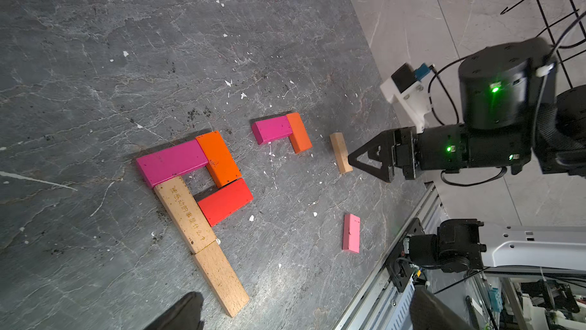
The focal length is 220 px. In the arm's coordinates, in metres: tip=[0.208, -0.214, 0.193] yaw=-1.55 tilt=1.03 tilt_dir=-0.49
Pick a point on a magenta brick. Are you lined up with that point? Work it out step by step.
Magenta brick: at (183, 158)
Where the gripper would land if lowered straight down: (201, 289)
Offset right in the picture ≈ -0.044 m
Offset up in the picture ≈ 0.120 m
Picture right, in the arm's axes = (cos(yaw), sin(yaw)) = (cos(-1.55), sin(-1.55)) = (0.021, -1.000)
Picture up, in the arm's axes = (-sin(yaw), cos(yaw)) = (1.000, 0.021)
Move = offset right · picture right + offset up · picture up = -0.044 · (0.021, -1.000) + 0.120 · (1.000, 0.021) = (0.119, 0.047) m
Target = tip + move = (0.208, -0.214) + (0.119, 0.047) = (0.327, -0.167) m
Length of the move = √(0.119² + 0.047²) = 0.128 m
Lined up (within 0.02 m)? 0.128 ≥ 0.02, so no
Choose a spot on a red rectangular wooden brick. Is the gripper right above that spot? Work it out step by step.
Red rectangular wooden brick: at (232, 196)
Where the gripper would land if lowered straight down: (201, 289)
Offset right in the picture ≈ 0.013 m
Offset up in the picture ≈ 0.093 m
Picture right, in the arm's axes = (cos(yaw), sin(yaw)) = (cos(-1.55), sin(-1.55)) = (0.021, -1.000)
Picture up, in the arm's axes = (-sin(yaw), cos(yaw)) = (1.000, 0.021)
Move = offset right · picture right + offset up · picture up = 0.013 · (0.021, -1.000) + 0.093 · (1.000, 0.021) = (0.093, -0.011) m
Target = tip + move = (0.208, -0.214) + (0.093, -0.011) = (0.301, -0.225) m
Length of the move = √(0.093² + (-0.011)²) = 0.094 m
Lined up (within 0.02 m)? 0.094 ≥ 0.02, so no
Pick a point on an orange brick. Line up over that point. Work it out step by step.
Orange brick: at (221, 165)
Where the gripper would land if lowered straight down: (201, 289)
Offset right in the picture ≈ -0.003 m
Offset up in the picture ≈ 0.125 m
Picture right, in the arm's axes = (cos(yaw), sin(yaw)) = (cos(-1.55), sin(-1.55)) = (0.021, -1.000)
Picture up, in the arm's axes = (-sin(yaw), cos(yaw)) = (1.000, 0.021)
Move = offset right · picture right + offset up · picture up = -0.003 · (0.021, -1.000) + 0.125 · (1.000, 0.021) = (0.125, 0.006) m
Target = tip + move = (0.208, -0.214) + (0.125, 0.006) = (0.333, -0.208) m
Length of the move = √(0.125² + 0.006²) = 0.125 m
Lined up already (within 0.02 m)? 0.125 ≥ 0.02, so no
